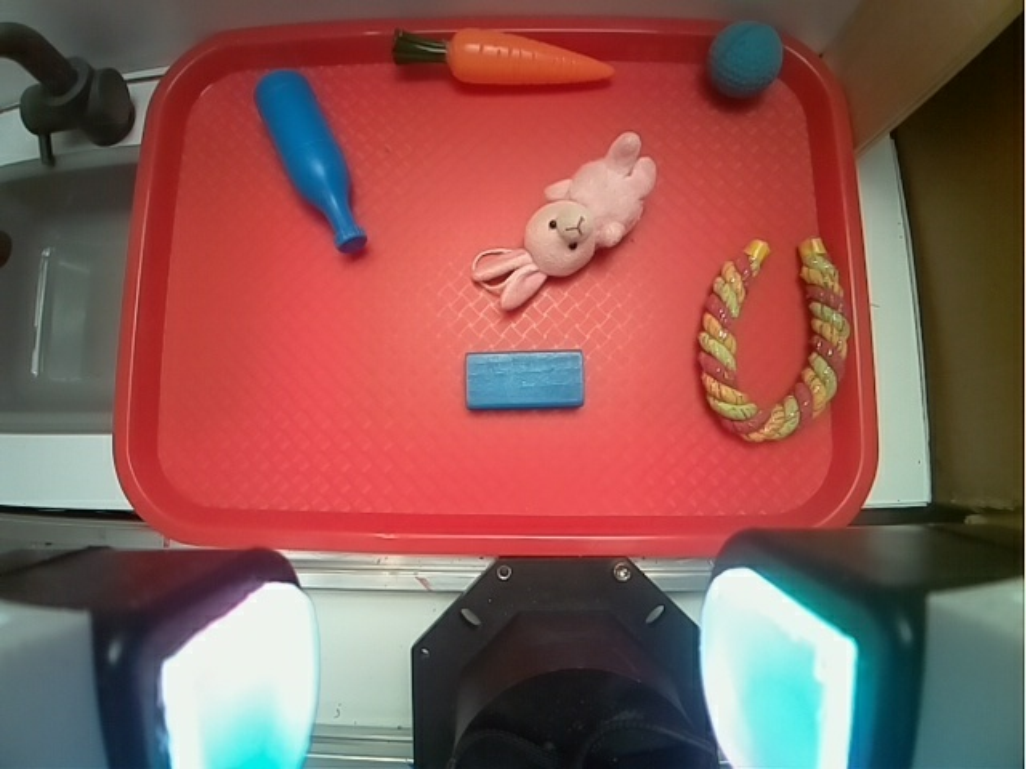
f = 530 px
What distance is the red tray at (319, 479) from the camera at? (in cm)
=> 29.7 cm
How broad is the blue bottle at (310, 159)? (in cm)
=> 3.4 cm
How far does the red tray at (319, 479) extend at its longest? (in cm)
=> 42.4 cm
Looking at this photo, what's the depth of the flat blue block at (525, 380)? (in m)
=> 0.290 m
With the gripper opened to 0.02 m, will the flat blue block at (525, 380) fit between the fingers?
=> No
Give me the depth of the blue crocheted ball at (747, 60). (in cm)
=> 28.1 cm
